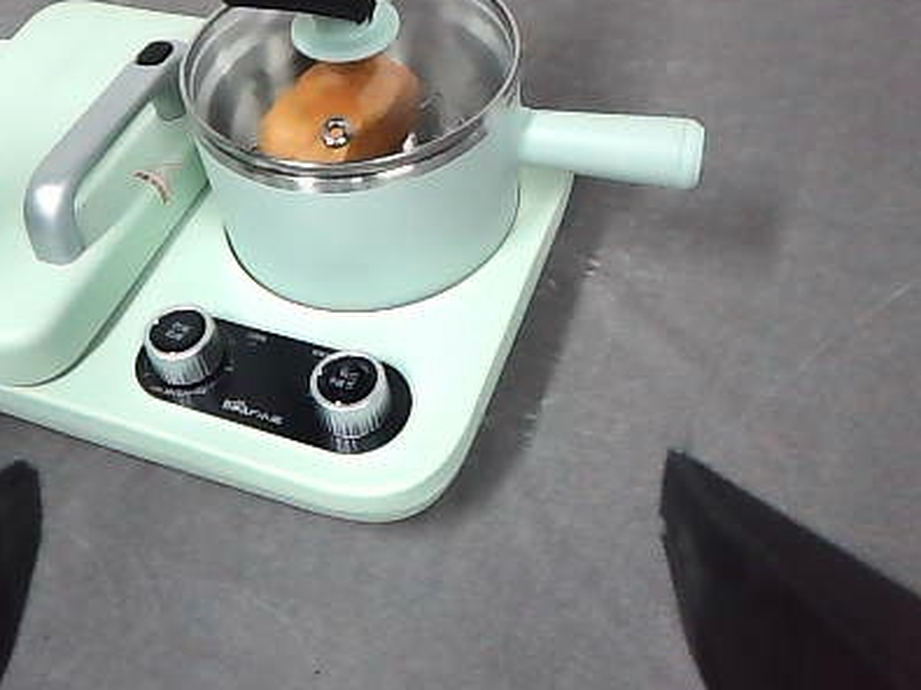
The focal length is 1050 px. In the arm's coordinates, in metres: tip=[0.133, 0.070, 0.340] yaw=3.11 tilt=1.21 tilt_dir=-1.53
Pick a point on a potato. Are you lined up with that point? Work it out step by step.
Potato: pixel (336, 110)
Where the gripper would land, going straight down: below the image
Offset right in the image ~ -0.038 m
Offset up in the image ~ 0.317 m
Image right, in the arm's axes = (cos(yaw), sin(yaw)) = (cos(3.11), sin(3.11)) = (-1.000, 0.032)
Image up, in the arm's axes = (-sin(yaw), cos(yaw)) = (-0.032, -1.000)
Move = offset right * image right + offset up * image up = -0.038 * (-1.000, 0.032) + 0.317 * (-0.032, -1.000) = (0.028, -0.318) m
Goal = tip + move = (0.133, 0.070) + (0.028, -0.318) = (0.161, -0.248) m
Length of the move = sqrt(0.028**2 + (-0.318)**2) = 0.319 m
Lined up (within 0.02 m)? 0.319 >= 0.02, so no
